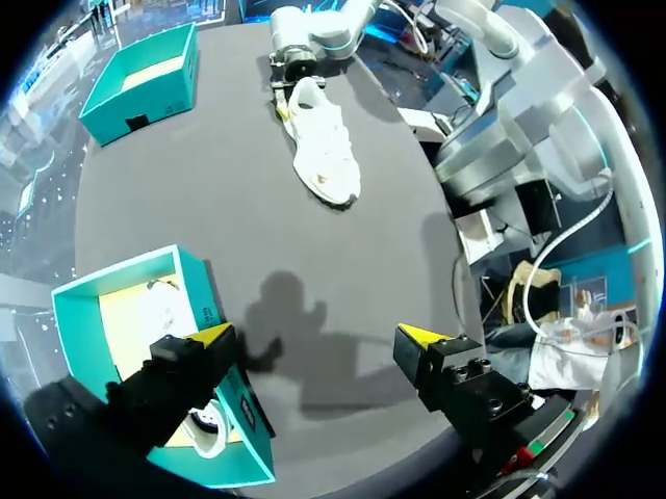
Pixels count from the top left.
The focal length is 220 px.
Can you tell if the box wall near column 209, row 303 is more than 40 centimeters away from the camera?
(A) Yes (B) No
(B)
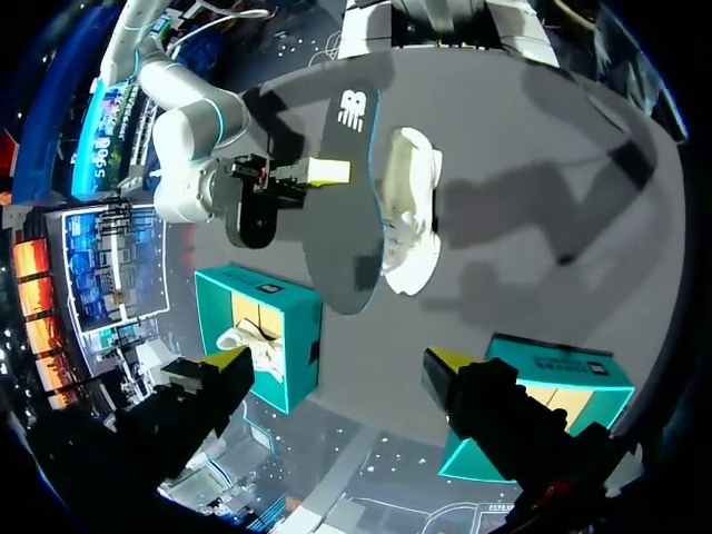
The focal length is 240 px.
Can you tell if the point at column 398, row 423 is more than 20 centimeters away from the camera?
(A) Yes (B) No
(A)
